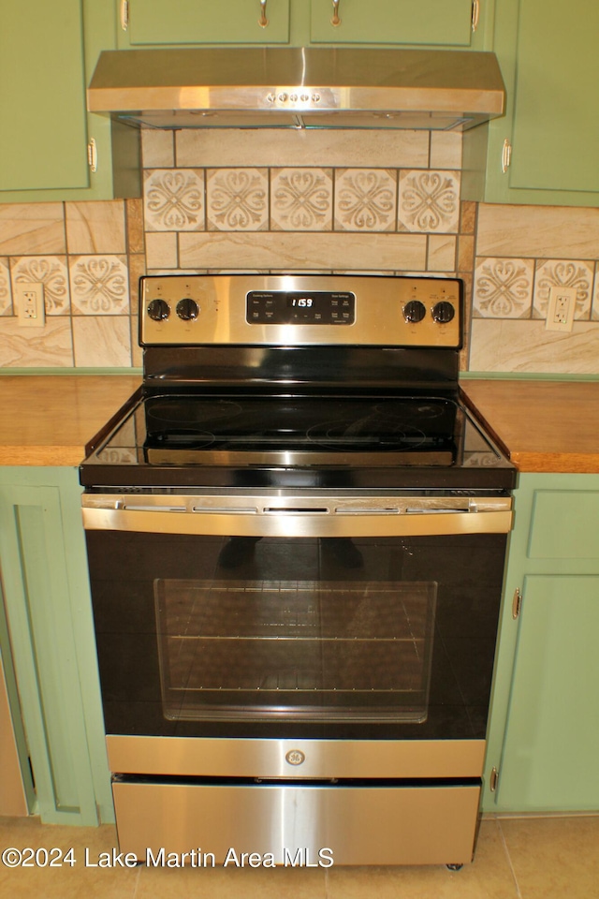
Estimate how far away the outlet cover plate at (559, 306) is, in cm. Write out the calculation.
Edges: (564, 287), (558, 331)
Real size ≈ 11.5 cm
Apparent size = √((564 − 558)² + (331 − 287)²) = 44 px
Focal length ≈ 700 px
Depth = focal length × real size / apparent size = 700 × 11.5 / 44 = 183.0 cm
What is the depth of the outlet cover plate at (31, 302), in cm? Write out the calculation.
Edges: (28, 282), (30, 326)
Real size ≈ 11.5 cm
Apparent size = √((30 − 28)² + (326 − 282)²) = 44 px
Depth = focal length × real size / apparent size = 700 × 11.5 / 44 = 183.0 cm
